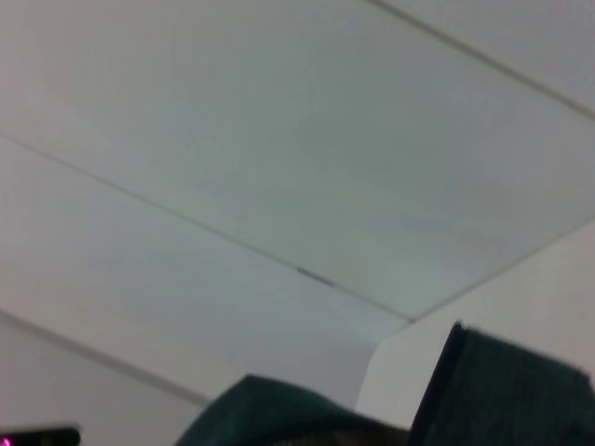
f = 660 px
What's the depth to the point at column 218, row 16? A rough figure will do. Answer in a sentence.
It's about 43cm away.
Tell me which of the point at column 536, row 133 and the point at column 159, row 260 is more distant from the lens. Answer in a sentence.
The point at column 159, row 260, it's more distant.
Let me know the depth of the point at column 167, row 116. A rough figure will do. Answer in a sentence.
It's 53cm away.
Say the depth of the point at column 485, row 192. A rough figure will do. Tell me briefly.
50cm from the camera.
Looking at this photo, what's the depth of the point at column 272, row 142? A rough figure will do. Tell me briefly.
Looks like 51cm.
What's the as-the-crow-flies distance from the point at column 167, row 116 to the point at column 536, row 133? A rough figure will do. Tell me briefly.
About 28cm apart.
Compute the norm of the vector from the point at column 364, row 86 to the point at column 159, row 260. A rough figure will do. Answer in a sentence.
It comes to 39cm.
